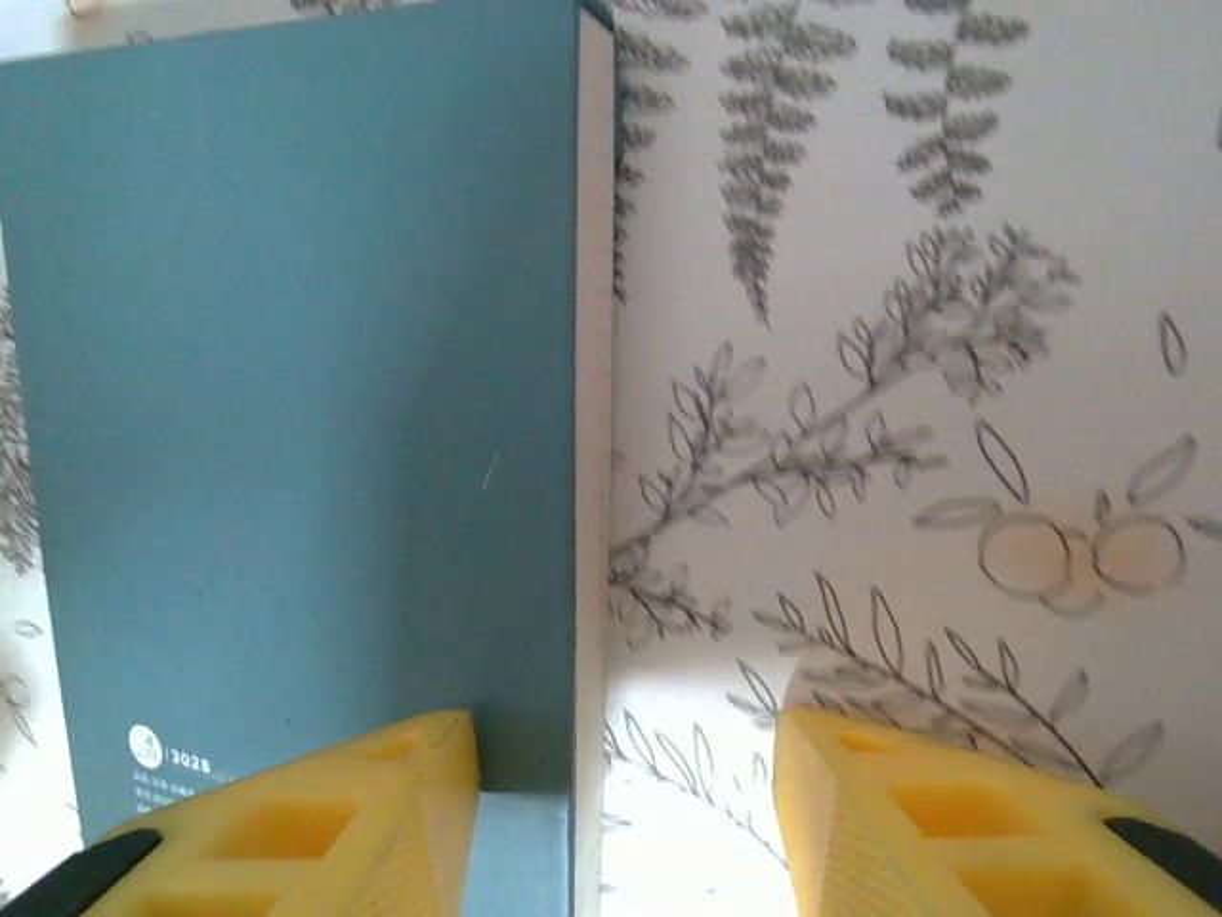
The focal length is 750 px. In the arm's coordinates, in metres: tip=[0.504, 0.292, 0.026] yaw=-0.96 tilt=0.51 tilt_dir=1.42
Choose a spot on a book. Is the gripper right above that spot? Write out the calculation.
Book: pixel (308, 247)
Where the gripper would land: (644, 718)
Offset right in the picture ≈ -0.037 m
Offset up in the picture ≈ 0.062 m
Picture right, in the arm's axes = (cos(yaw), sin(yaw)) = (cos(-0.96), sin(-0.96)) = (0.574, -0.819)
Picture up, in the arm's axes = (-sin(yaw), cos(yaw)) = (0.819, 0.574)
Move = offset right * picture right + offset up * picture up = -0.037 * (0.574, -0.819) + 0.062 * (0.819, 0.574) = (0.030, 0.066) m
New position = tip + move = (0.504, 0.292) + (0.030, 0.066) = (0.534, 0.358) m
Distance to move = sqrt(0.030^2 + 0.066^2) = 0.072 m
Lined up (within 0.02 m)? 0.072 >= 0.02, so no
